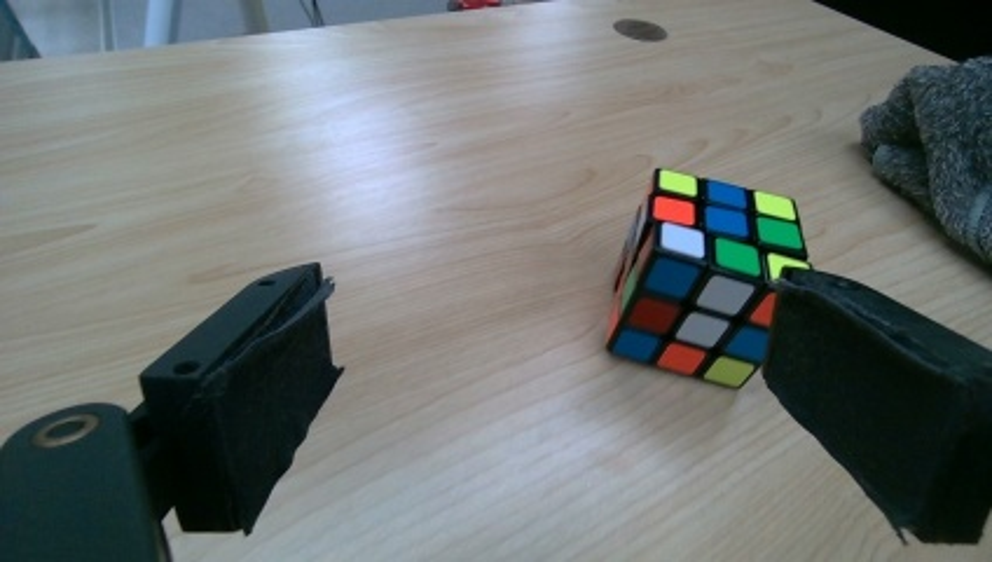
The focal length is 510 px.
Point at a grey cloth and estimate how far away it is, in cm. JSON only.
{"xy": [927, 127], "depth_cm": 27.9}
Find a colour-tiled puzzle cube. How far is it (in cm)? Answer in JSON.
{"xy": [714, 240], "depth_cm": 17.2}
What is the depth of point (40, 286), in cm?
20.8
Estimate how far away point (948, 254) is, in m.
0.270
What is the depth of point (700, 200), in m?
0.188
